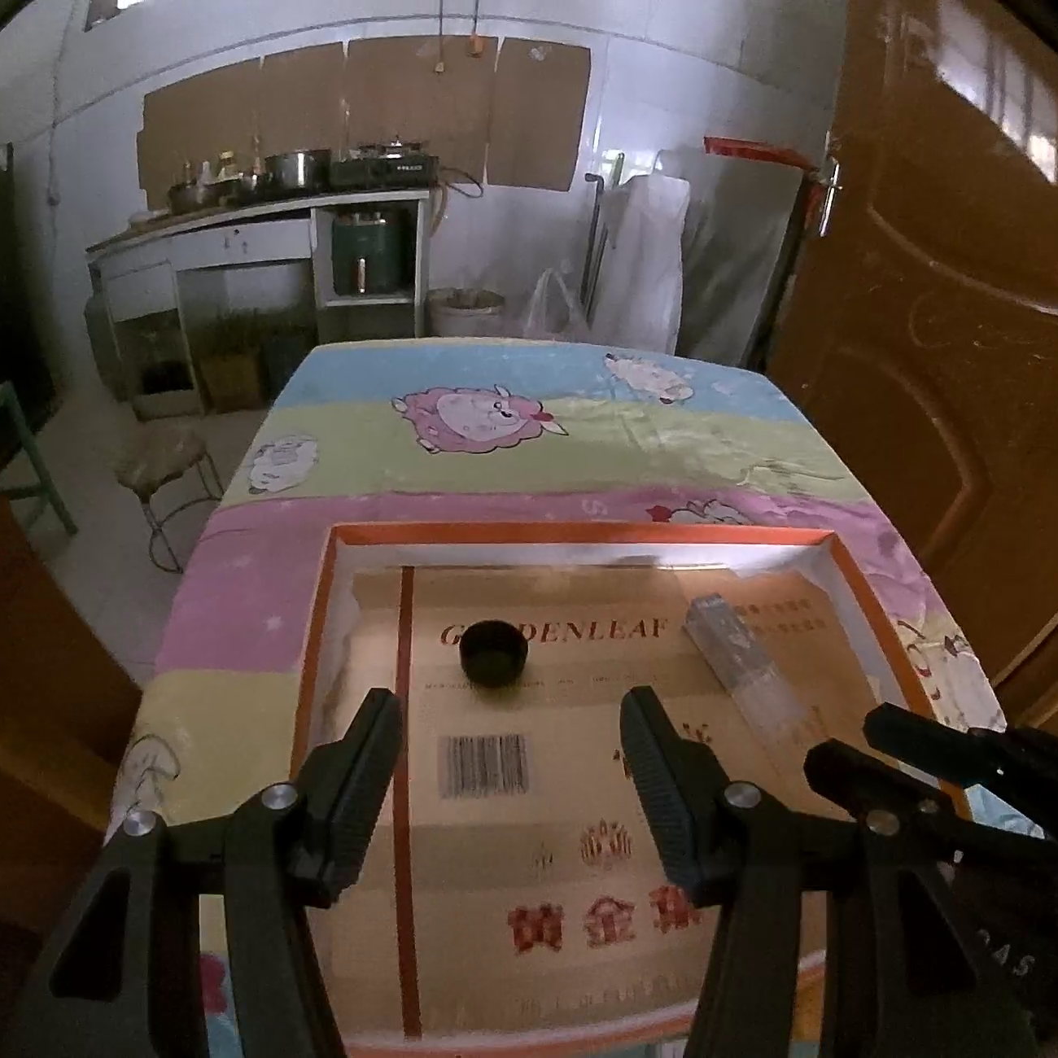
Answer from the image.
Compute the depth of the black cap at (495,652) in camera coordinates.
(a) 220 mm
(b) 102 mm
(a) 220 mm
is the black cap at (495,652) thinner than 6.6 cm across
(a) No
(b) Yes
(b) Yes
